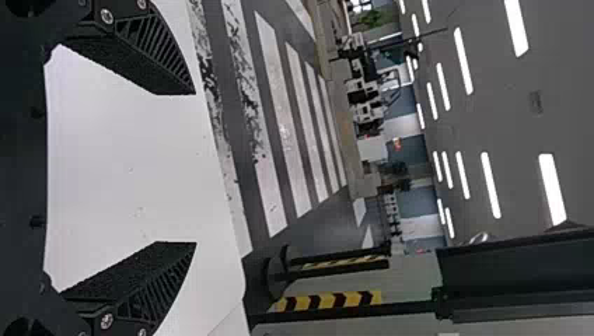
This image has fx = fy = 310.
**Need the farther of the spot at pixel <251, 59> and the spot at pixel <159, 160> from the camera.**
I think the spot at pixel <251, 59>.

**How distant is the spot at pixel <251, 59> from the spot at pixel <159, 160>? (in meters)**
roughly 2.62 m

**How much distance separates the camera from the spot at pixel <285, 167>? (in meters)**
Estimated at 3.13 m.

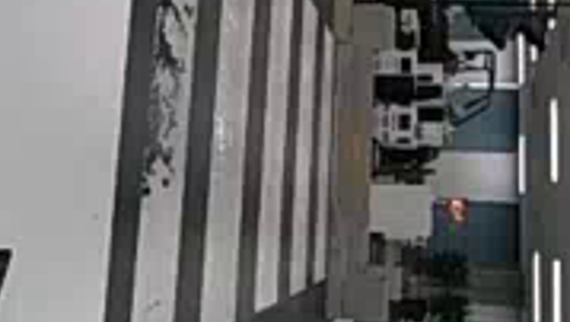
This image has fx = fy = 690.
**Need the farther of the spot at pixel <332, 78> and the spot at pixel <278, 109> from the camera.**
I think the spot at pixel <332, 78>.

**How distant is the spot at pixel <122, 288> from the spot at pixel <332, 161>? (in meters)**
roughly 4.41 m

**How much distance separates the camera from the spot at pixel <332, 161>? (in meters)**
Estimated at 6.68 m.

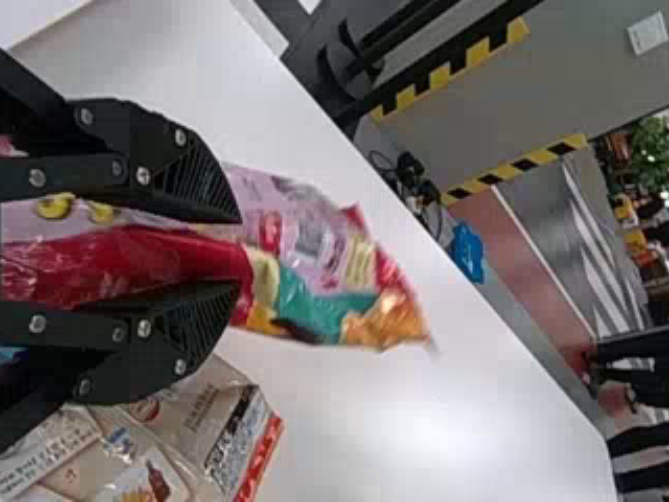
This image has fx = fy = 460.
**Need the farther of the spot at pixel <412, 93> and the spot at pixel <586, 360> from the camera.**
I think the spot at pixel <586, 360>.

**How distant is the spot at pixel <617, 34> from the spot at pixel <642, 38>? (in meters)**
roughly 0.10 m

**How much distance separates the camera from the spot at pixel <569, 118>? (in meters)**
Estimated at 1.98 m.

